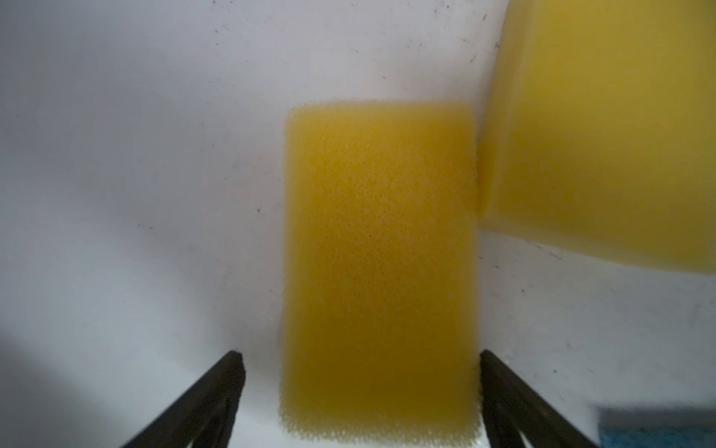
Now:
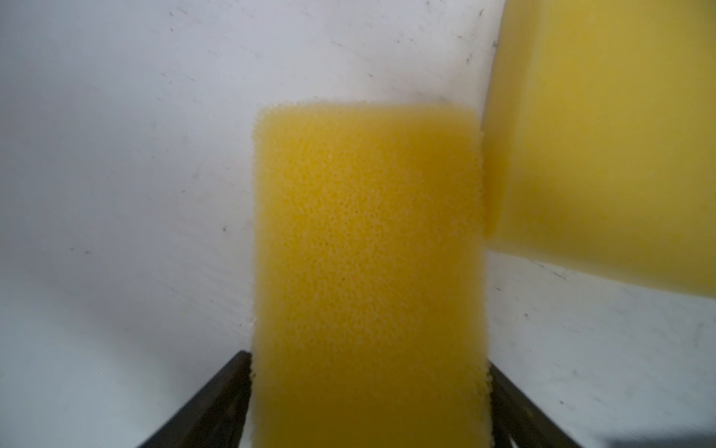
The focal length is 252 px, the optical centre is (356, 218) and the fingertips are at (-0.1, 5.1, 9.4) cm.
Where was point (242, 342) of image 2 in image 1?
[273, 306]
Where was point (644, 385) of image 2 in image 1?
[638, 360]
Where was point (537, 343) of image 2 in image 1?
[532, 317]
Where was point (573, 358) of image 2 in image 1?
[567, 332]
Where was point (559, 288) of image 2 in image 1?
[554, 266]
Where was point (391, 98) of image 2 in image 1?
[400, 97]
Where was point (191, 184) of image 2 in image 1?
[231, 171]
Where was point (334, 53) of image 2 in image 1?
[352, 58]
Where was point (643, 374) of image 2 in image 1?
[636, 349]
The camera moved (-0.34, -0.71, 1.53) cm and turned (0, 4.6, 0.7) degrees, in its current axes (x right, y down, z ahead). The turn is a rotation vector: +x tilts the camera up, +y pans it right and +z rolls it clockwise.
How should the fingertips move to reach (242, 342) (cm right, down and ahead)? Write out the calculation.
Same point in image 1: (273, 306)
Lens distortion: small
Without the rotation = (273, 306) rotated by (0, -4.6, -0.7) degrees = (251, 310)
Shift in y = 310 - 342 = -32 px
Pixels from centre = 310 - 218 = 92 px
Depth = (focal length * move down - pixels from centre * move ahead) / shift = (252 * (-0.71) - 92 * 1.53) / (-32) = (-178.92 - 140.76) / (-32) = -319.68 / (-32) = 10.0 cm
Right of the camera ≈ -4.5 cm
Down from the camera ≈ 4.6 cm
From the fingertips = (right, down, depth) - fingertips = (-4.5, 4.6, 10.0) - (-0.1, 5.1, 9.4) = (-4.4, -0.5, 0.6) cm
Between the fingers? maybe
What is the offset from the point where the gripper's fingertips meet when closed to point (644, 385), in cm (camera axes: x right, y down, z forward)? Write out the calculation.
Same point in image 1: (638, 360)
Lens distortion: small
Without the rotation = (638, 360) rotated by (0, -4.6, -0.7) degrees = (598, 346)
Shift in x = 598 - 644 = -46 px
Pixels from centre = 598 - 356 = 242 px
Depth = (focal length * move right - pixels from centre * move ahead) / shift = (252 * (-0.34) - 242 * 1.53) / (-46) = (-85.68 - 370.26) / (-46) = -455.94 / (-46) = 9.9 cm
Right of the camera ≈ 11.3 cm
Down from the camera ≈ 6.2 cm
From the fingertips = (right, down, depth) - fingertips = (11.3, 6.2, 9.9) - (-0.1, 5.1, 9.4) = (11.4, 1.1, 0.5) cm
Between the fingers? no
